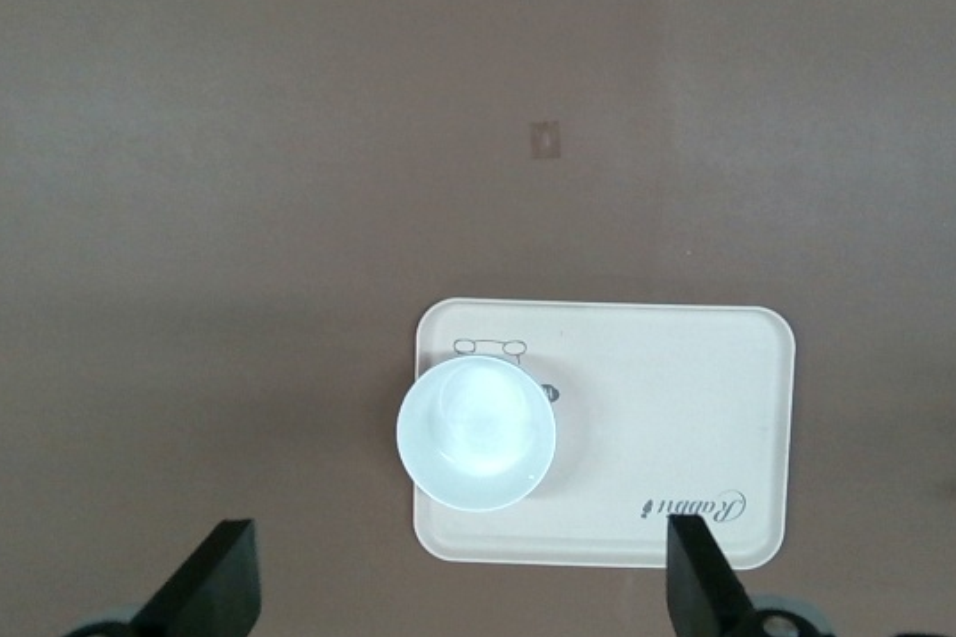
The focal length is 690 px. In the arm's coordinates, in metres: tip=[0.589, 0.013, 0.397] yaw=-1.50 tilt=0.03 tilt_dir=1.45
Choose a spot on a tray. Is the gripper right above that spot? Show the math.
Tray: pixel (682, 404)
Spot straight below the gripper: (513, 305)
Error right in the image ≈ 0.137 m
Error up in the image ≈ -0.083 m
Image right, in the arm's axes = (cos(yaw), sin(yaw)) = (cos(-1.50), sin(-1.50)) = (0.071, -0.997)
Image up, in the arm's axes = (-sin(yaw), cos(yaw)) = (0.997, 0.071)
Move = error right * image right + error up * image up = 0.137 * (0.071, -0.997) + (-0.083) * (0.997, 0.071) = (-0.073, -0.142) m
Goal = tip + move = (0.589, 0.013) + (-0.073, -0.142) = (0.516, -0.129) m
Length of the move = sqrt((-0.073)^2 + (-0.142)^2) = 0.160 m
Lined up (within 0.02 m)? 0.160 >= 0.02, so no
